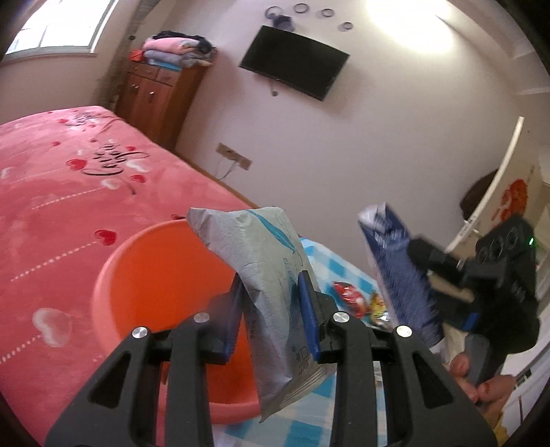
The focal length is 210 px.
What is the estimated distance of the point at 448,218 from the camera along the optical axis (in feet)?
3.998

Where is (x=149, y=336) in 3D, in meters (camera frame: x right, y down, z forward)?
(-0.045, 0.042, 0.061)

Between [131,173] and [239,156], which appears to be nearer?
[131,173]

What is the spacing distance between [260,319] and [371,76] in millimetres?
1636

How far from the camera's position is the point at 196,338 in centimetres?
6.3

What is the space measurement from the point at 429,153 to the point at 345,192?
725mm

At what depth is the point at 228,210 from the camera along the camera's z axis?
722 millimetres

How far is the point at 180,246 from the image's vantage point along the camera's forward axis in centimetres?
23.2

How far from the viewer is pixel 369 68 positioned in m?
1.070

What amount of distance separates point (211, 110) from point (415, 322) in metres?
1.946

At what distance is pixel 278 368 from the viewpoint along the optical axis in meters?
0.080

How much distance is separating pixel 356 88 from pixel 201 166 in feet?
4.852

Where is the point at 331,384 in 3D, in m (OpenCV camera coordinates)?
(0.101, 0.273, 0.272)

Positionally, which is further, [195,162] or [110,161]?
[195,162]

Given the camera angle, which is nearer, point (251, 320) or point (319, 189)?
point (251, 320)

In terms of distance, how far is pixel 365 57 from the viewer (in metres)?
1.042

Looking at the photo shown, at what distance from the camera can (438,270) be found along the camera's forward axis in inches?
4.02

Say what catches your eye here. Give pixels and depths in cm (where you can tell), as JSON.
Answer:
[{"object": "yellow wrapper", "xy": [378, 303]}, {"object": "grey crumpled bag", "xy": [261, 275], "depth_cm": 9.9}, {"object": "orange bin", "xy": [162, 285]}, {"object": "bench", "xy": [330, 265], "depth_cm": 56.1}, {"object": "pink bed", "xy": [69, 193]}, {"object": "red wrapper", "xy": [349, 296], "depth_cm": 45.2}]
